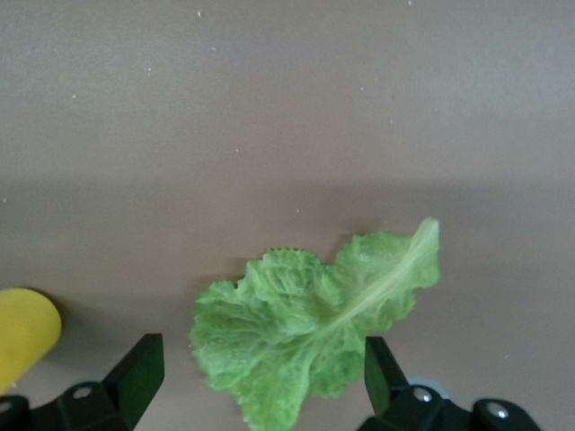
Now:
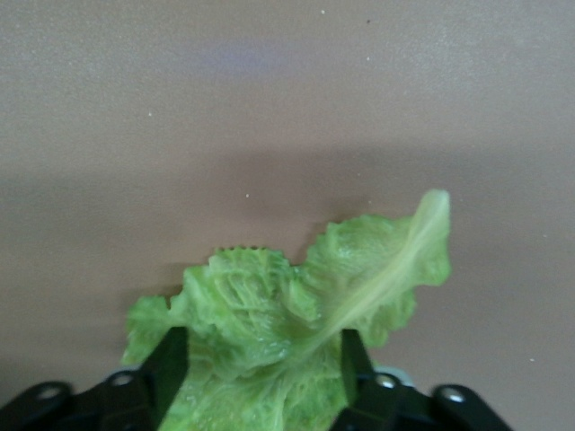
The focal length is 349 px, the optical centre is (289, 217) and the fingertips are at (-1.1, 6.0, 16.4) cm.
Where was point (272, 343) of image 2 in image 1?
[305, 319]
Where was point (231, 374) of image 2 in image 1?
[275, 339]
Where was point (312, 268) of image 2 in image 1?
[339, 267]
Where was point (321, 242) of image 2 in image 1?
[347, 249]
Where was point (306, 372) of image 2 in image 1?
[328, 345]
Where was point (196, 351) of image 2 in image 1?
[248, 324]
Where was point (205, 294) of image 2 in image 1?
[261, 279]
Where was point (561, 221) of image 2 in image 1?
[531, 247]
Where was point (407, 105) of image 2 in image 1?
[417, 154]
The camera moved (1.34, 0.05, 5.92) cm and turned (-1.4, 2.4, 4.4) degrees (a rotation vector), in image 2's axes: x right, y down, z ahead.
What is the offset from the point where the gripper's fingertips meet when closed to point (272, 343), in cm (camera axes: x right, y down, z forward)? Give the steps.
Same point in image 1: (305, 319)
Lens distortion: small
Corrected for the turn = (305, 319) rotated by (1.4, -2.4, -4.4) degrees = (298, 309)
Parallax in y = 309 - 343 = -34 px
Pixels from centre = 309 - 217 = 92 px
Depth = (focal length · move down - pixels from centre · move ahead) / parallax = (349 · 0.05 - 92 · 5.92) / (-34) = (17.45 - 544.64) / (-34) = -527.19 / (-34) = 15.5 cm
Right of the camera = (x - centre x) · depth / focal length = (272 - 289) · 15.5 / 349 = -0.8 cm
Down from the camera = (y - centre y) · depth / focal length = (343 - 217) · 15.5 / 349 = 5.6 cm
Offset = (right, down, depth) - fingertips = (-0.8, 5.6, 15.5) - (-1.1, 6.0, 16.4) = (0.3, -0.4, -0.9) cm
Between the fingers? yes
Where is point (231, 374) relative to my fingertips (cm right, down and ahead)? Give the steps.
Same point in image 1: (275, 339)
Lens distortion: small
Corrected for the turn = (275, 339) rotated by (1.4, -2.4, -4.4) degrees = (270, 331)
Parallax in y = 331 - 374 = -43 px
Pixels from centre = 331 - 217 = 114 px
Depth = (focal length · move down - pixels from centre · move ahead) / parallax = (349 · 0.05 - 114 · 5.92) / (-43) = (17.45 - 674.88) / (-43) = -657.43 / (-43) = 15.3 cm
Right of the camera = (x - centre x) · depth / focal length = (231 - 289) · 15.3 / 349 = -2.5 cm
Down from the camera = (y - centre y) · depth / focal length = (374 - 217) · 15.3 / 349 = 6.9 cm
Offset = (right, down, depth) - fingertips = (-2.5, 6.9, 15.3) - (-1.1, 6.0, 16.4) = (-1.4, 0.9, -1.1) cm
Between the fingers? yes
